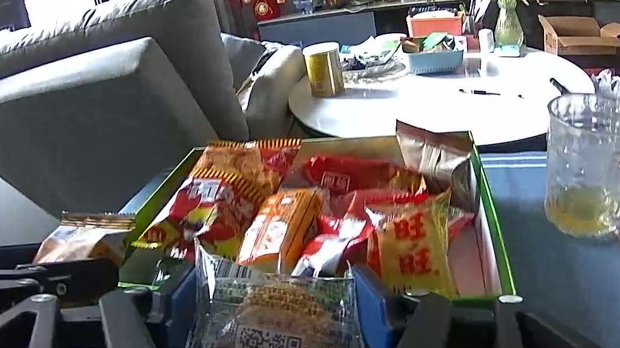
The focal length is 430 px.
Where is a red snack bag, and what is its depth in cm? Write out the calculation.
Position in the image: (339, 174)
Edges: (304, 175), (420, 175)
Apparent size = 420 - 304 = 116 px
Actual size: about 9.2 cm
Distance from the camera = focal length * actual size / apparent size = 430 * 9.2 / 116 = 34.1 cm
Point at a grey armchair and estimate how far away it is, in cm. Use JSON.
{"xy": [80, 109], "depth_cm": 61.4}
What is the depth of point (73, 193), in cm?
86.2
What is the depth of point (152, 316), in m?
0.093
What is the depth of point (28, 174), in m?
0.817
